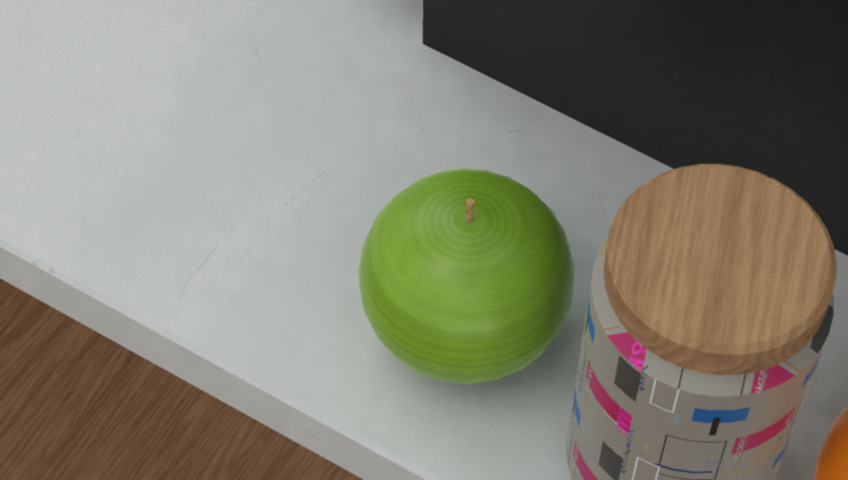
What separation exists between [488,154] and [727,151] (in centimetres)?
9.0

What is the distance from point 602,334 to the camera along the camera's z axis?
20.27 inches

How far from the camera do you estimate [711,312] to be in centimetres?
49.2

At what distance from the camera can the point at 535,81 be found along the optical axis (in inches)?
27.00

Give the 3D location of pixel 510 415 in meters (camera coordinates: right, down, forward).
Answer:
(0.030, 0.060, 0.618)

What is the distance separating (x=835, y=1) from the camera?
0.566 meters

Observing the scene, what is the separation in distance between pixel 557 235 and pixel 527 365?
2.27 inches

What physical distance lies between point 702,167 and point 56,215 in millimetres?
258

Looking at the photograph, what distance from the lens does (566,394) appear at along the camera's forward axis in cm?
62.3

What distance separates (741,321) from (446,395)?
15.6 cm

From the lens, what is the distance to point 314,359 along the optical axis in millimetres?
630

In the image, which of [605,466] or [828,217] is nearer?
[605,466]

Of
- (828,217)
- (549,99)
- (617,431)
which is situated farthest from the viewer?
(549,99)

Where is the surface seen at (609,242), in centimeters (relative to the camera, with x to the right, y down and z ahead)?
(5.2, 0.1, 50.7)

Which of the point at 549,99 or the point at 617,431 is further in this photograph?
the point at 549,99

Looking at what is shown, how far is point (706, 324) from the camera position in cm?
49.0

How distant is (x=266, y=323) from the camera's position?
2.092 ft
